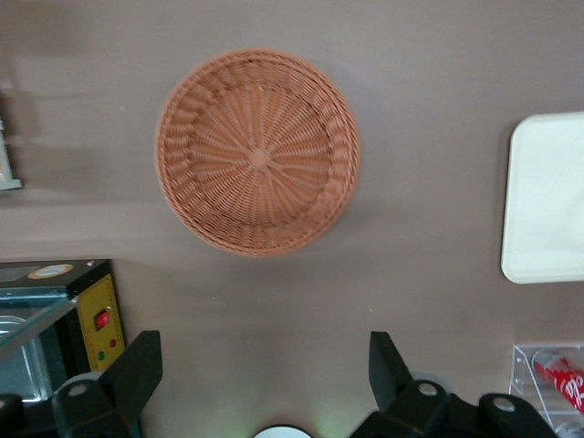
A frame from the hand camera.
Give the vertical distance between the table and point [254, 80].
1.6 cm
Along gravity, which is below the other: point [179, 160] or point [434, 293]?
Point [434, 293]
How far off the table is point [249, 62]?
4.6 cm
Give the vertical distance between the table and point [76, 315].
11.3 cm
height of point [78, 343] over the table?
11.8 cm
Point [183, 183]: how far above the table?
3.2 cm
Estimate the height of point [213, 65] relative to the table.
5.3 cm
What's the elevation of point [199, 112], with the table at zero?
1.8 cm
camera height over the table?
56.6 cm
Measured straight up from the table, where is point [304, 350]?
0.0 cm
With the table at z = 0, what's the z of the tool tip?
42.2 cm
